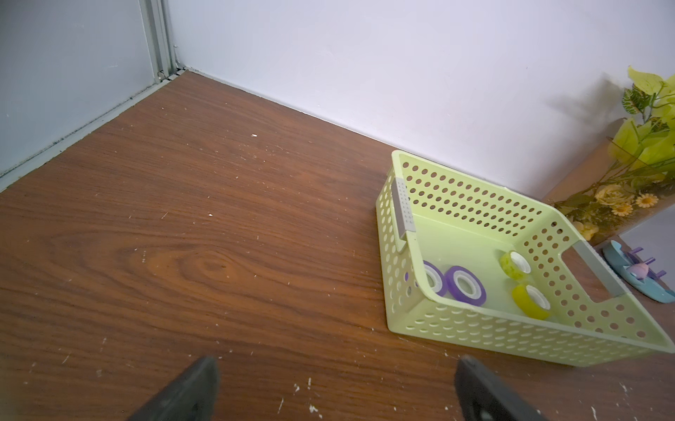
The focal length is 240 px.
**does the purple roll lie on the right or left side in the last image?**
right

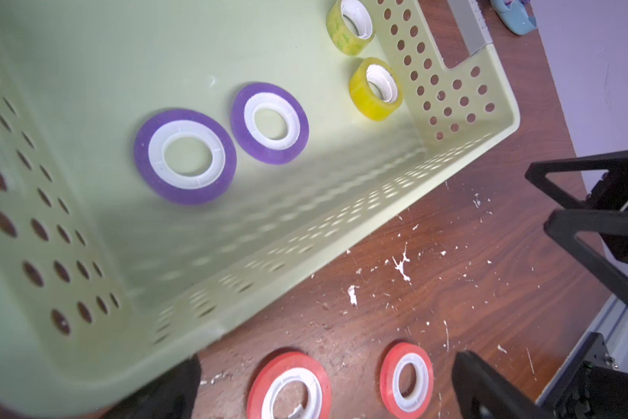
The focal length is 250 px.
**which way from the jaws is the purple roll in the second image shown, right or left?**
left

